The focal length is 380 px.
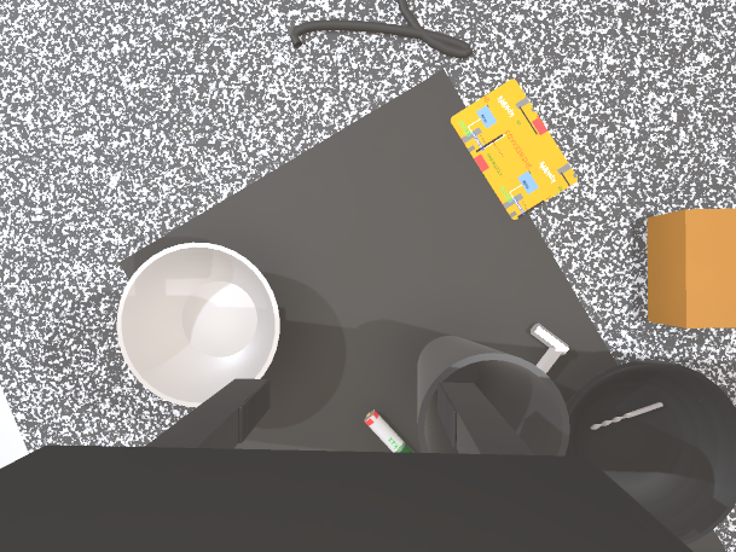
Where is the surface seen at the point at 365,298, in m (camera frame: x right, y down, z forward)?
(-0.002, 0.017, 0.272)

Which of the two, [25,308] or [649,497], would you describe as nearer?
[649,497]

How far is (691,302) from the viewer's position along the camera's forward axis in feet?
0.757

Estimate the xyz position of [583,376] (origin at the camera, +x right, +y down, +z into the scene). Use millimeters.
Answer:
(152, 71, 266)

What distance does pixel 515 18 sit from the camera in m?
0.268

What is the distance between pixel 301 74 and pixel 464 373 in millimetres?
243

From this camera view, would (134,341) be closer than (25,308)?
Yes

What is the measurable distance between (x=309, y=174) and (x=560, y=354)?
21.6cm

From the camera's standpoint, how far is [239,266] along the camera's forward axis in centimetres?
25.5

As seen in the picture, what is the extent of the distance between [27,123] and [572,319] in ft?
1.378

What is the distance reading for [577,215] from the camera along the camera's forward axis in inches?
10.50

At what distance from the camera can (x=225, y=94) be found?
276 millimetres

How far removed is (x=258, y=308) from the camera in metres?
0.269

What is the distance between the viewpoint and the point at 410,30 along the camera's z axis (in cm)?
26.5

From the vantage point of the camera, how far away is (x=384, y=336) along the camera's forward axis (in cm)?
27.1

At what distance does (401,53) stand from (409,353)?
0.214 metres
